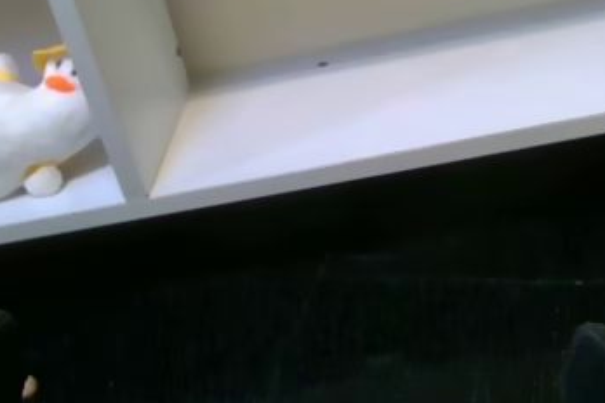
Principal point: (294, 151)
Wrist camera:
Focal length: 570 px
Determine where the white duck plush lies with respect to the gripper's fingertips, reporting x, y, z in centimetres with camera axes x right, y down, z forward.
(-17.1, -4.3, 23.4)
